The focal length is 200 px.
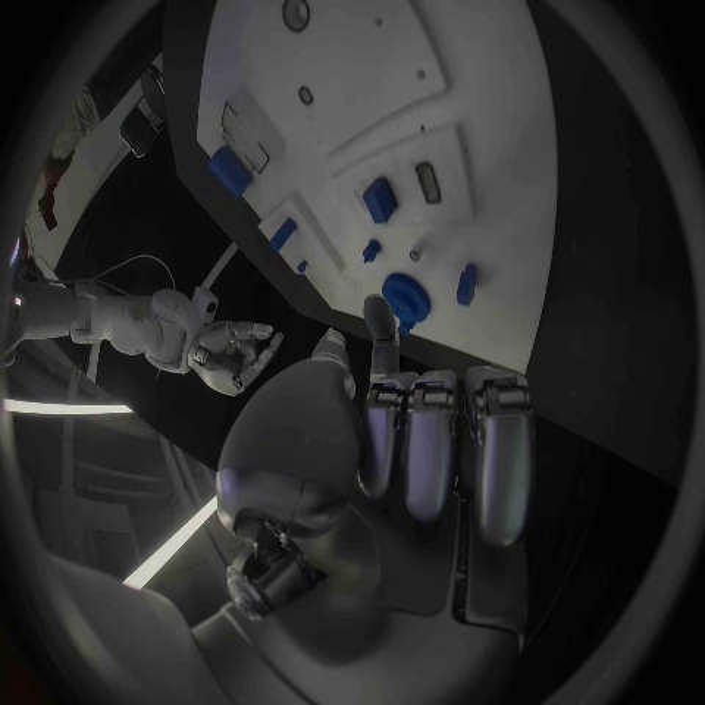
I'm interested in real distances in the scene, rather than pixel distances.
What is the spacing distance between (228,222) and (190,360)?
332 mm

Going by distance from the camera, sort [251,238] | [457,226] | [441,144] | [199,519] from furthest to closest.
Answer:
[199,519] → [251,238] → [457,226] → [441,144]

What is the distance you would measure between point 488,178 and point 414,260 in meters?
0.080

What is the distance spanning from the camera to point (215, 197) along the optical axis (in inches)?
13.40

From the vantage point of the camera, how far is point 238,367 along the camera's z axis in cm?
28.9

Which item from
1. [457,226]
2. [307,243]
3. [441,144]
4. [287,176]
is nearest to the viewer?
[441,144]

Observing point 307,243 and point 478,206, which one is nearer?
point 478,206

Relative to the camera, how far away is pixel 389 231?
16.9 cm

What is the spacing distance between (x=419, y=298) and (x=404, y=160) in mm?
119

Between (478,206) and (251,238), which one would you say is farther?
(251,238)

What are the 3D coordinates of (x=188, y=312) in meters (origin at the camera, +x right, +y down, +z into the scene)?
(-0.264, -0.054, 0.247)

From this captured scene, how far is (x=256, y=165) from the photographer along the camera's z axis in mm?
157

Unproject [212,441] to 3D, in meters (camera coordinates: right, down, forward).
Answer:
(-1.060, 0.511, 1.192)

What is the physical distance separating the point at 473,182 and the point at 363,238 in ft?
0.418

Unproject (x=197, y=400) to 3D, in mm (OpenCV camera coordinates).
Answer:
(-1054, 241, 1066)

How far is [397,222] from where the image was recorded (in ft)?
0.475

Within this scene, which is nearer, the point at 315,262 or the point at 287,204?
the point at 287,204

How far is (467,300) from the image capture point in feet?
0.440

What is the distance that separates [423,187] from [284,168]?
0.157 m

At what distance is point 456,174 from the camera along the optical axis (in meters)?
0.086

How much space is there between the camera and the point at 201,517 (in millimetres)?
1285

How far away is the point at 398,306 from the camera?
8.76 inches

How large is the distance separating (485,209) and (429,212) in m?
0.038
